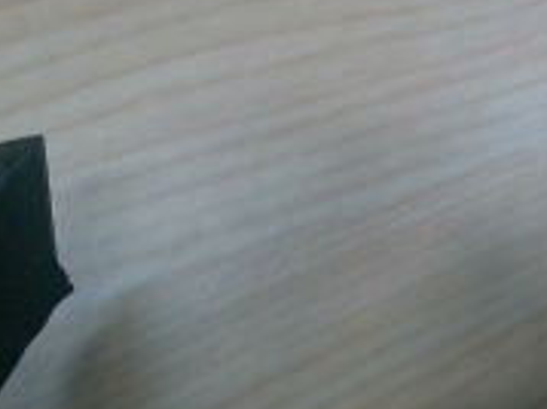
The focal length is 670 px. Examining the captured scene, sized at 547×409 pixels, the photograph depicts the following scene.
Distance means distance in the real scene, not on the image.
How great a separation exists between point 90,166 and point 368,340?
0.060 metres

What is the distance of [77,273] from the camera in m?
0.117

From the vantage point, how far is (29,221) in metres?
0.088

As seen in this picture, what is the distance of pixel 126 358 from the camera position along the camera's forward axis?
4.35 inches

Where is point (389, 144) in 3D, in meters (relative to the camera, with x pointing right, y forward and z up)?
(0.022, 0.126, 0.012)

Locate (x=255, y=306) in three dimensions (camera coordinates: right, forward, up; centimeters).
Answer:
(-0.3, 11.4, -1.7)

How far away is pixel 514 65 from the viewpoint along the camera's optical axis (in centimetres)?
13.3

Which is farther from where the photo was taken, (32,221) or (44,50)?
(44,50)

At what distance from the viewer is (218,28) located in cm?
13.9

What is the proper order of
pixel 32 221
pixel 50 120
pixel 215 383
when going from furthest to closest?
1. pixel 50 120
2. pixel 215 383
3. pixel 32 221

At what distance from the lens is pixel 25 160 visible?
0.086m

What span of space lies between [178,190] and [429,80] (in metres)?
0.055

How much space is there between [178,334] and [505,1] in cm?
9.7

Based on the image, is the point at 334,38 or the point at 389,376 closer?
the point at 389,376

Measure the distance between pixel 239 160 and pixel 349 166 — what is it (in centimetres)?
2.1

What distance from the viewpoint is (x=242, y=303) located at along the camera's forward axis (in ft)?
0.374

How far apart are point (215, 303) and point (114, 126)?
41 mm

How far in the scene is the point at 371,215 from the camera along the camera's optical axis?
0.394ft

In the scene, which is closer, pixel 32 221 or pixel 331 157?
pixel 32 221

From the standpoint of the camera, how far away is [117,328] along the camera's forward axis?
113 millimetres

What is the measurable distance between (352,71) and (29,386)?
83 millimetres

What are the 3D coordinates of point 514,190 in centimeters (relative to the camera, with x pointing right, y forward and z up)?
(4.4, 12.1, 0.3)

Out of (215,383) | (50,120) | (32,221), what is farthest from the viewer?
(50,120)
